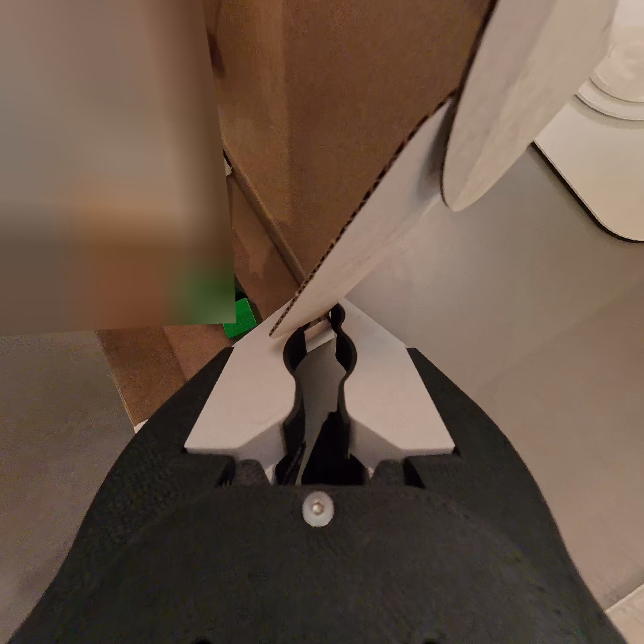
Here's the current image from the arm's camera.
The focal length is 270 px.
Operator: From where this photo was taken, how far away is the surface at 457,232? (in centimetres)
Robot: Approx. 18.7 cm
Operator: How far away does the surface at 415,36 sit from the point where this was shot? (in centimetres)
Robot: Approx. 7.0 cm
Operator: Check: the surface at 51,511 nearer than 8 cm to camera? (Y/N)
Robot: N
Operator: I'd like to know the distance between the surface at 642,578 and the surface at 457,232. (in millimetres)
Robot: Approx. 214 mm
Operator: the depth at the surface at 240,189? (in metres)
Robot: Approx. 0.205 m
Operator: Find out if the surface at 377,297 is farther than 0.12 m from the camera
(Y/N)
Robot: Y
